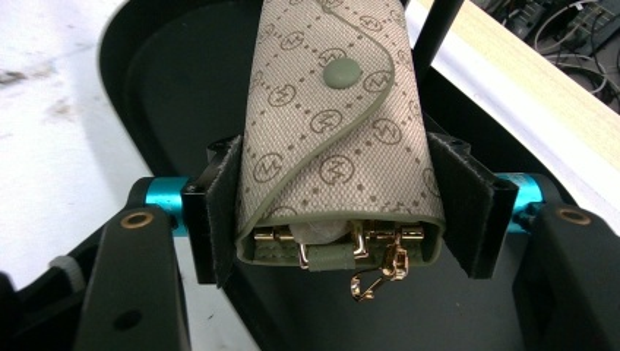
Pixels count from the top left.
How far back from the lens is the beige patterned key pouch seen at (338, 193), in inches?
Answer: Around 3.2in.
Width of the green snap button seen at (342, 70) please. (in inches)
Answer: Around 0.4in.
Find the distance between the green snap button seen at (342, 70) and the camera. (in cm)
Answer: Around 9.3cm.
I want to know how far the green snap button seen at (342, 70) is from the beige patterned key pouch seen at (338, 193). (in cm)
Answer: Around 3.8cm.
